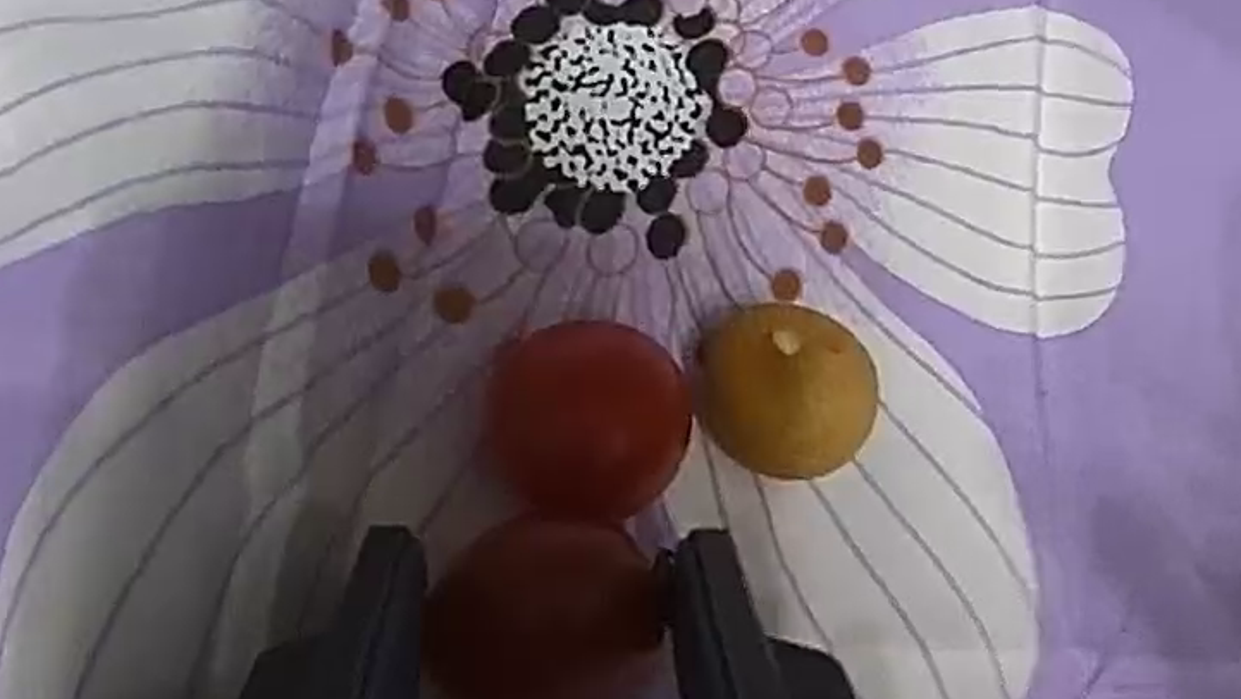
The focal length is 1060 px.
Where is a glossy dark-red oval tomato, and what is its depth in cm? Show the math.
Position in the image: (591, 403)
Edge pixels: (484, 410), (691, 429)
Apparent span = sqrt((691 - 484)^2 + (429 - 410)^2) = 208 px
Actual span ≈ 2.7 cm
Depth = focal length * actual span / apparent span = 1060 * 2.7 / 208 = 13.8 cm
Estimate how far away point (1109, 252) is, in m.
0.204
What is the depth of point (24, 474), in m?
0.099
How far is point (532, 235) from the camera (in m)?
0.160
